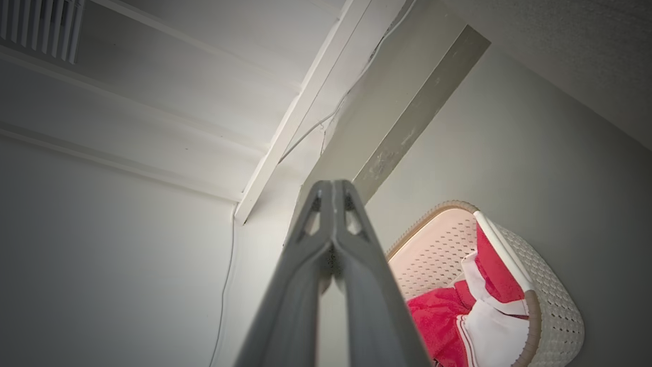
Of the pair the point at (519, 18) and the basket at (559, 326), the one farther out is the basket at (559, 326).
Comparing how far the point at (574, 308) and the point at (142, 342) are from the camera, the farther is the point at (142, 342).
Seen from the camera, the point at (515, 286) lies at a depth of 16.8 in.
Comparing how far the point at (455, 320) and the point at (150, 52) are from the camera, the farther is the point at (150, 52).
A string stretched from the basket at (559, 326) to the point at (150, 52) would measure 41.7 in.
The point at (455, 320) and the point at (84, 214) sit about 35.1 in from each other.
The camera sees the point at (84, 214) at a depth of 34.6 in.
